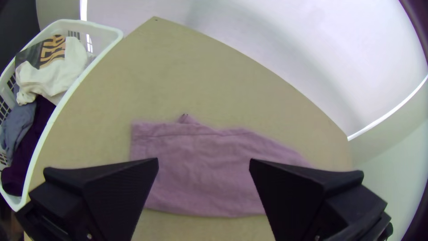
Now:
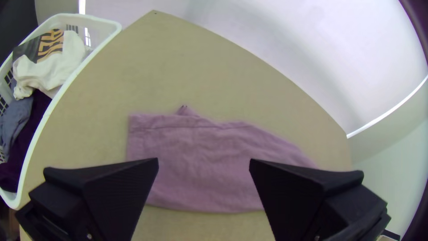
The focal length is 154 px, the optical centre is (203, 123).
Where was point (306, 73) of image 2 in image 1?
[306, 77]
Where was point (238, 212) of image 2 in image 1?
[237, 217]
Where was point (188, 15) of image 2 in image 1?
[189, 21]
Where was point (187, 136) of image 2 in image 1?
[188, 144]
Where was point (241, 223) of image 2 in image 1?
[241, 227]
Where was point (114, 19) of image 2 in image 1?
[116, 27]
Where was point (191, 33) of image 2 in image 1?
[192, 39]
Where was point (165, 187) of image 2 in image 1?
[167, 192]
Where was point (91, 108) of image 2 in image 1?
[94, 116]
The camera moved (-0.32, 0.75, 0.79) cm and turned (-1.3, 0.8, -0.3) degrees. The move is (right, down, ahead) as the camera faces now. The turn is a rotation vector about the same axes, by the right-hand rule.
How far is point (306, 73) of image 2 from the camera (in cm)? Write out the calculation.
Same point in image 1: (306, 77)
Lens distortion: too large to triangulate
Depth ~ 56.8 cm
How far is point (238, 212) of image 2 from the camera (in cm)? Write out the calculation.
Same point in image 1: (237, 217)
Lens distortion: too large to triangulate
Depth ~ 23.7 cm
